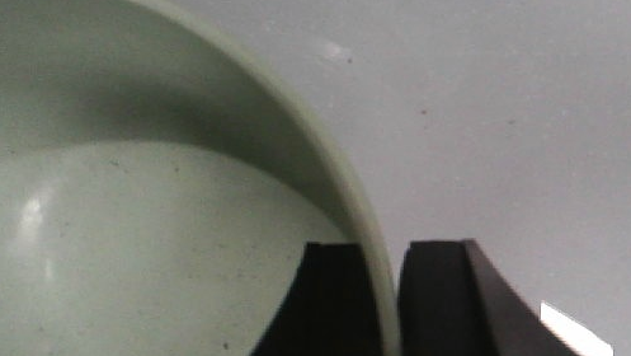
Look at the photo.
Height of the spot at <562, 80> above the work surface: 0.000 m
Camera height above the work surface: 0.160 m
